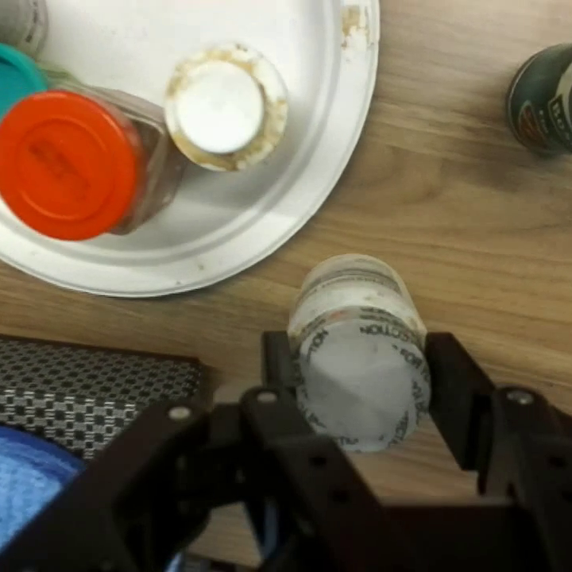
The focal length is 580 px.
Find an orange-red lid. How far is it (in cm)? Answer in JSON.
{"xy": [69, 156], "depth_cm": 16.9}
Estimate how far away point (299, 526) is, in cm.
8.7
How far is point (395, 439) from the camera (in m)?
0.162
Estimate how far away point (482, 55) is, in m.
0.254
